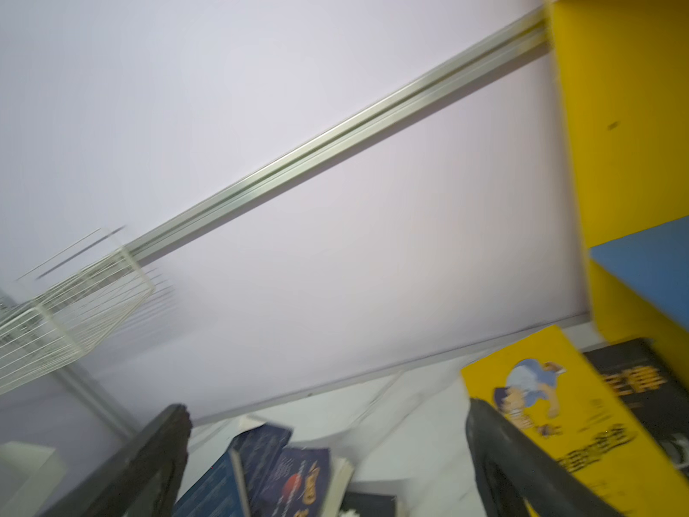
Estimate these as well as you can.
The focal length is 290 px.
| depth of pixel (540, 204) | 42 cm. |
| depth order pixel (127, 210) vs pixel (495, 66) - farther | Pixel (127, 210). |
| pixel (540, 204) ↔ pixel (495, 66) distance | 19 cm. |
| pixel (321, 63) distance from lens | 34 cm. |
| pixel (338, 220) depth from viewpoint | 44 cm. |
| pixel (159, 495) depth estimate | 8 cm. |
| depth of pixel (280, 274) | 49 cm. |
